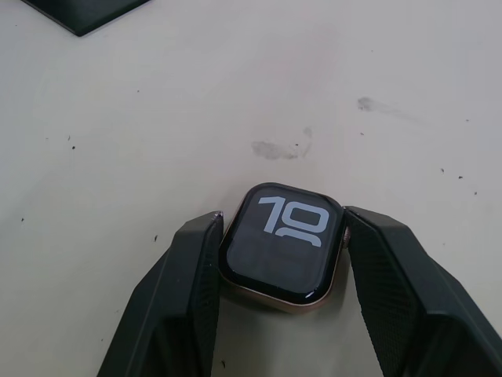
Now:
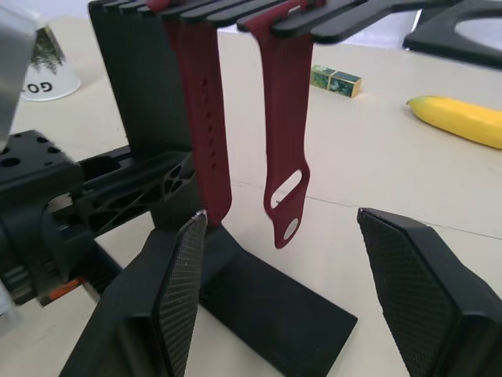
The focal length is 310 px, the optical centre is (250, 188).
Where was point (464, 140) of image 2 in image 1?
out of view
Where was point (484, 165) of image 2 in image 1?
out of view
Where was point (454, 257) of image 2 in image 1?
on the gripper
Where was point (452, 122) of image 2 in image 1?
out of view
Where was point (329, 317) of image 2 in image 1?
out of view
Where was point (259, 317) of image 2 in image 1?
out of view
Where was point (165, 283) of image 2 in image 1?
on the gripper
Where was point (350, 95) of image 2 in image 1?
out of view
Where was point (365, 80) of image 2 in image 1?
out of view
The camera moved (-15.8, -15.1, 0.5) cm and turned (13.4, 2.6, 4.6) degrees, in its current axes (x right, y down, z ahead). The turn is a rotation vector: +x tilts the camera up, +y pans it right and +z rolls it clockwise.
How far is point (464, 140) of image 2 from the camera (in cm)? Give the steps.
In image 1: out of view, so can't triangulate
Estimated depth ≈ 34.7 cm
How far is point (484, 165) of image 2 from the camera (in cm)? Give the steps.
In image 1: out of view, so can't triangulate
Estimated depth ≈ 31.6 cm
